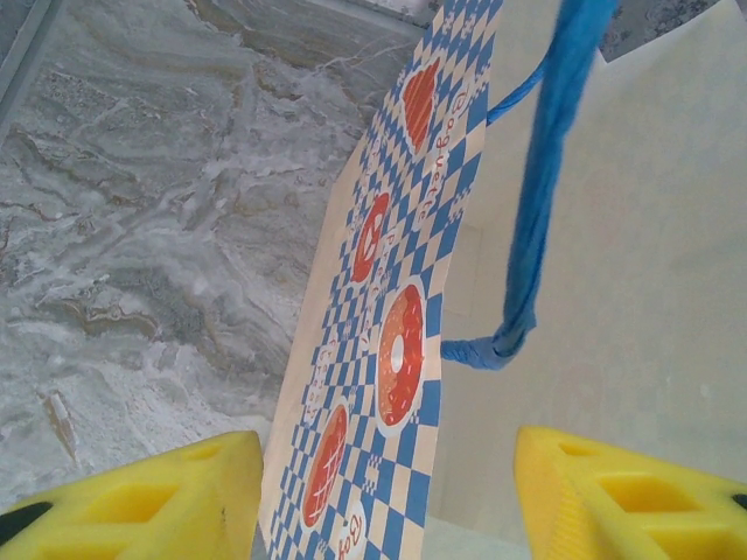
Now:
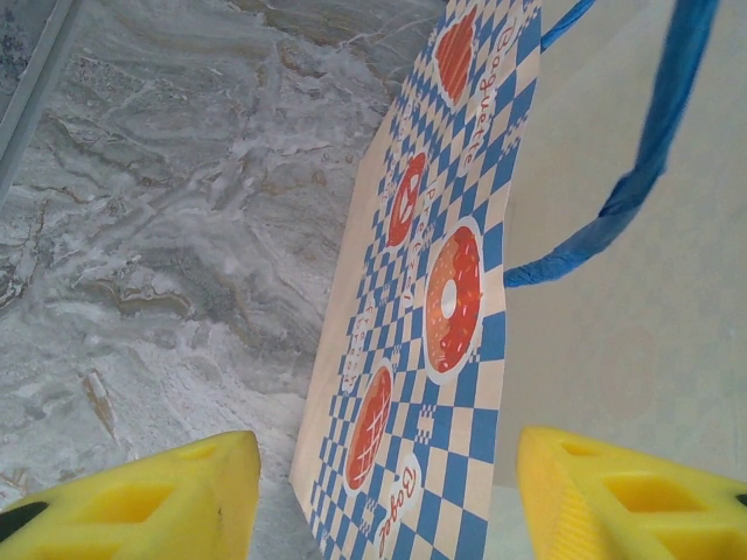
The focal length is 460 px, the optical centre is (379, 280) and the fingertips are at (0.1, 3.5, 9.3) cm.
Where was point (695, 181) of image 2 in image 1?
[641, 229]
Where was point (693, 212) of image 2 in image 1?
[639, 259]
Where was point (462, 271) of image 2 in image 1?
[409, 330]
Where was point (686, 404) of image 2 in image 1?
[627, 444]
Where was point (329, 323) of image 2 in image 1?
[296, 349]
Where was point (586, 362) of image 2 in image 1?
[542, 393]
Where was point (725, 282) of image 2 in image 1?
[664, 329]
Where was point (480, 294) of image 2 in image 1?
[422, 357]
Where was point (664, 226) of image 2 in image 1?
[614, 269]
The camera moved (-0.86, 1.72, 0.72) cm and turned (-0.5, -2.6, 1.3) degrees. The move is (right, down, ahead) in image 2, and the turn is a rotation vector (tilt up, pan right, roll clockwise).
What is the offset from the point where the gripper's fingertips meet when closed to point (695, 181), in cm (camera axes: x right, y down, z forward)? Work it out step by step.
In image 1: (641, 229)
Lens distortion: small
With the camera's turn undone = (641, 229) rotated by (0.5, 2.6, -1.3) degrees = (668, 217)
Disparity in y = 217 - 181 = 36 px
Pixels from centre = 217 - 280 = -63 px
Depth = (focal length · move down - pixels from centre · move ahead) / disparity = (460 · 1.72 - (-63) · 0.72) / 36 = (791.2 - (-45.36)) / 36 = 836.56 / 36 = 23.2 cm
Right of the camera ≈ 16.2 cm
Down from the camera ≈ -5.1 cm
Offset = (right, down, depth) - fingertips = (16.2, -5.1, 23.2) - (0.1, 3.5, 9.3) = (16.1, -8.6, 13.9) cm
Would the fingertips close on that exact spot? no
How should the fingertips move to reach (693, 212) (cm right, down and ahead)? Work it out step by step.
In image 1: (639, 259)
Lens distortion: small
With the camera's turn undone = (639, 259) rotated by (0.5, 2.6, -1.3) degrees = (667, 248)
Disparity in y = 248 - 212 = 36 px
Pixels from centre = 248 - 280 = -32 px
Depth = (focal length · move down - pixels from centre · move ahead) / disparity = (460 · 1.72 - (-32) · 0.72) / 36 = (791.2 - (-23.04)) / 36 = 814.24 / 36 = 22.6 cm
Right of the camera ≈ 15.7 cm
Down from the camera ≈ -3.4 cm
Offset = (right, down, depth) - fingertips = (15.7, -3.4, 22.6) - (0.1, 3.5, 9.3) = (15.6, -6.9, 13.3) cm
Would the fingertips close on that exact spot? no
